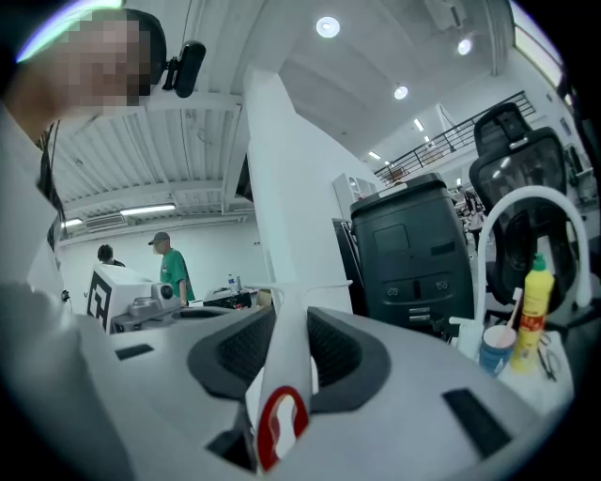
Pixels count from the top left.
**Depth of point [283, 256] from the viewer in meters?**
0.54

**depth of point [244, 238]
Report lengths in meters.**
3.79

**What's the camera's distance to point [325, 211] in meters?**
0.61

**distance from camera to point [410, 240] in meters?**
0.53

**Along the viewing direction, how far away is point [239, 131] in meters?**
1.34

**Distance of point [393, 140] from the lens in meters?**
4.04

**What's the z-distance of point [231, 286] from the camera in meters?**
1.55

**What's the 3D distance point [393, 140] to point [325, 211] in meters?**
6.11

